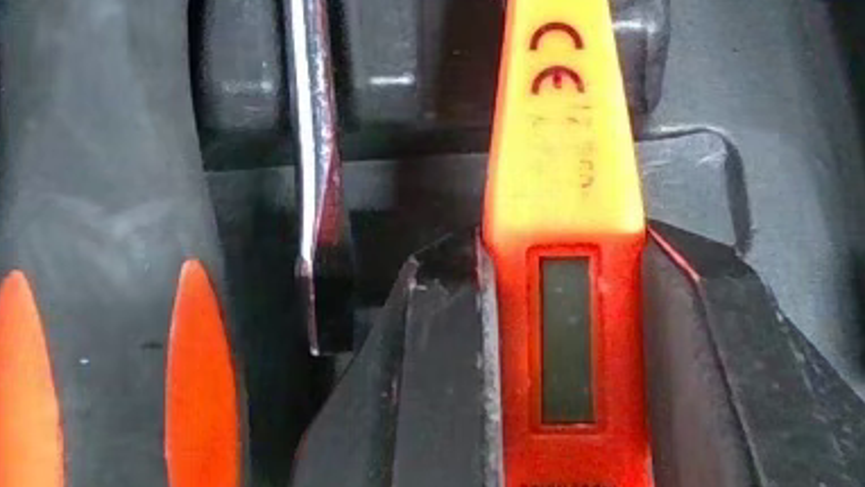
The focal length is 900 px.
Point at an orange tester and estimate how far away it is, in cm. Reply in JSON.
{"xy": [549, 322], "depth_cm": 8.7}
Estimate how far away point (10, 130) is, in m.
0.088
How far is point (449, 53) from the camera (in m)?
0.109
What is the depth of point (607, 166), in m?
0.089
